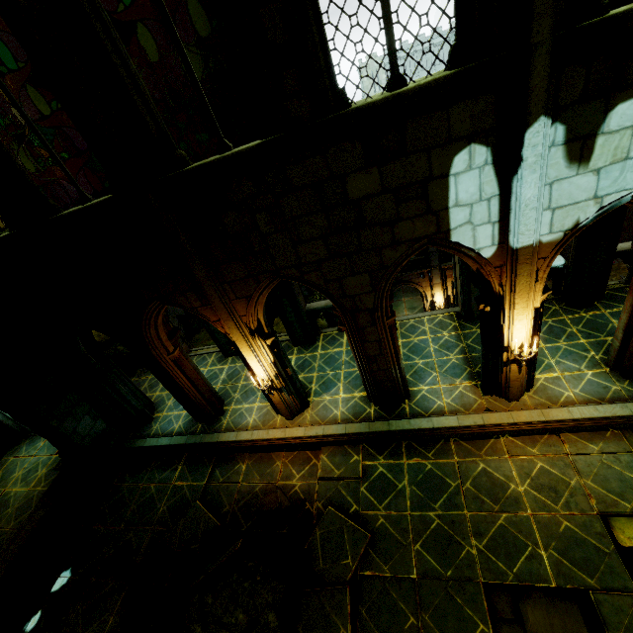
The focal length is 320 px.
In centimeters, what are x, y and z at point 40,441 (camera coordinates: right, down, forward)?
(-1013, 458, 1159)

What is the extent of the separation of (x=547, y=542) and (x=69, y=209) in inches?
445

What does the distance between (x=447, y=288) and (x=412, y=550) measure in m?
16.6

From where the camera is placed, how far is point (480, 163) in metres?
4.77

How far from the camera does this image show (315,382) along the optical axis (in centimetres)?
1037

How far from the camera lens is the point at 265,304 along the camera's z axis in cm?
781

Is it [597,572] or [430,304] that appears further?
[430,304]

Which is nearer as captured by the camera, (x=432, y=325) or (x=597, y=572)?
(x=597, y=572)

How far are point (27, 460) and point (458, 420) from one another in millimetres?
14197

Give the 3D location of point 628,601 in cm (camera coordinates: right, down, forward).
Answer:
(494, 452, 501)

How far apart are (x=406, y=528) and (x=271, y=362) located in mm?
4766

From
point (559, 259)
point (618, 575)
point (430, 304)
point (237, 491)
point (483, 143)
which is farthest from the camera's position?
point (430, 304)

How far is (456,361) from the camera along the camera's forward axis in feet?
30.3

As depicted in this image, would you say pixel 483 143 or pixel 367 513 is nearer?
pixel 483 143

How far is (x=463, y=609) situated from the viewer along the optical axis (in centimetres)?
548

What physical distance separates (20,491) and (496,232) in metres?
15.0

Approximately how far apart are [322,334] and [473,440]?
20.2 ft

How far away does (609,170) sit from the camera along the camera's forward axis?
4637 mm

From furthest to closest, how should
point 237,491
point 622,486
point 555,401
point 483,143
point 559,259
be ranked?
1. point 559,259
2. point 237,491
3. point 555,401
4. point 622,486
5. point 483,143

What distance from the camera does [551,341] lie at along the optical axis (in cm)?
877

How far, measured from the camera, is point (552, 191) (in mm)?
4898

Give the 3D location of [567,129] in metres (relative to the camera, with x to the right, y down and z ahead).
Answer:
(3.48, -2.60, 4.39)

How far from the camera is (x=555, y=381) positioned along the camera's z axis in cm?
787
